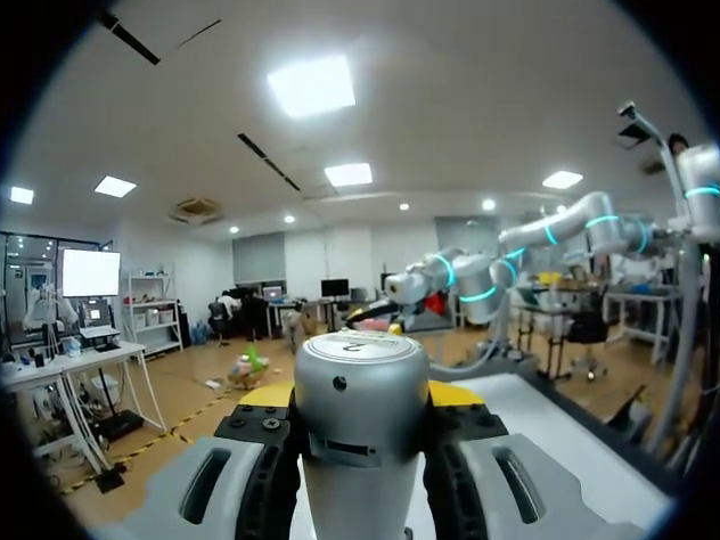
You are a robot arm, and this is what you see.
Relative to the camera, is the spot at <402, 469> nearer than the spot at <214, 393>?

Yes

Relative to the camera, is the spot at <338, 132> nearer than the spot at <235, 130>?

No

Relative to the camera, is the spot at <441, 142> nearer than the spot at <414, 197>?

Yes

